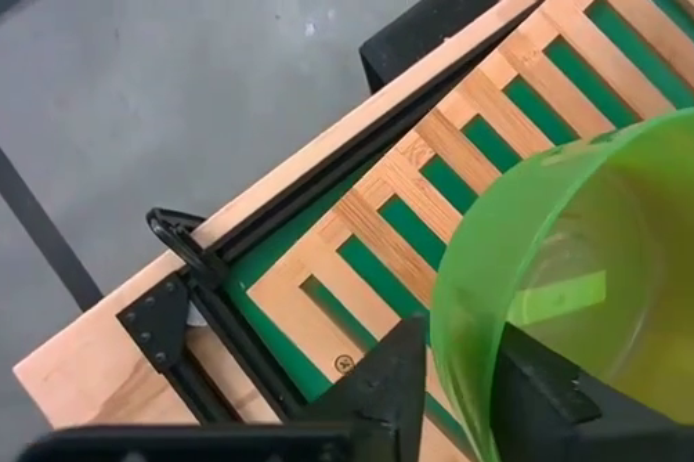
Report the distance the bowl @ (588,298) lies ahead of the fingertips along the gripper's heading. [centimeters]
3.2 cm

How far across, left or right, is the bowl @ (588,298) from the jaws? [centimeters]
4.6 cm to the right

